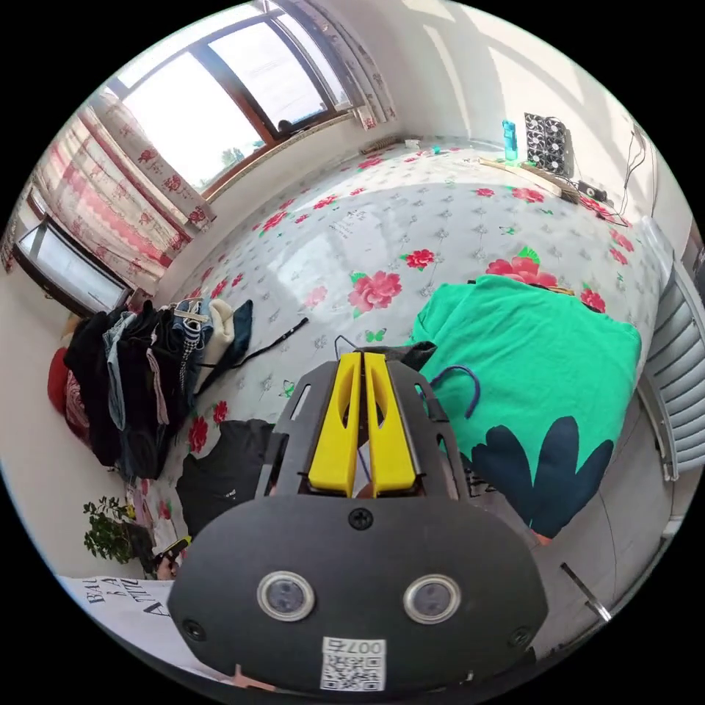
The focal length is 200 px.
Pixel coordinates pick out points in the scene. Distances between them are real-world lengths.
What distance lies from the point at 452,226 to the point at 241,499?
0.957 m

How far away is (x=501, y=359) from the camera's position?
19.3cm

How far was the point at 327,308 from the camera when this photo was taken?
1.766ft

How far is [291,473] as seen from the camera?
6.0 cm

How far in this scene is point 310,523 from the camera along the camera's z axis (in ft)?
0.140

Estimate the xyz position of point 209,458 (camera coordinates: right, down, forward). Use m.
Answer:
(-0.433, 0.298, 0.486)

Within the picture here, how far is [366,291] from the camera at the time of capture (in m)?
0.514

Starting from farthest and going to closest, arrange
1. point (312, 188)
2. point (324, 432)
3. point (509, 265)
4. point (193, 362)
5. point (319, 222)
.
point (312, 188), point (319, 222), point (193, 362), point (509, 265), point (324, 432)

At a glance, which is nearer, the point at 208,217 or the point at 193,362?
the point at 193,362

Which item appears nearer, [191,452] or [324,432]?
[324,432]

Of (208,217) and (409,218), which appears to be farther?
(208,217)

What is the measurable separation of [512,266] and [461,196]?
0.411 m

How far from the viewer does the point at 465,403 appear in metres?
0.199

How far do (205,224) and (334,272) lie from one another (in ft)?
3.551

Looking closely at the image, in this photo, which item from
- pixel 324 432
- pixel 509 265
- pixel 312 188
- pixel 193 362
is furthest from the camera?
pixel 312 188

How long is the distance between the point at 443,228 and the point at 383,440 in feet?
2.215

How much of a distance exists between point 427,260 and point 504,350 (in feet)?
1.270

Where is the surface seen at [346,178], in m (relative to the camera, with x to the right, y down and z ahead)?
(-0.044, -1.087, 0.951)

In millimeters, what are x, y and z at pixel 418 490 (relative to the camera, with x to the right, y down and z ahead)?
(21, 43, 57)

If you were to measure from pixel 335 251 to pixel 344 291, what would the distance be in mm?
205

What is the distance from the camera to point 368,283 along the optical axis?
524 millimetres

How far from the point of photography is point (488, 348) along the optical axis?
0.208 metres

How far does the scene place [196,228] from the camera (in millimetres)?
896
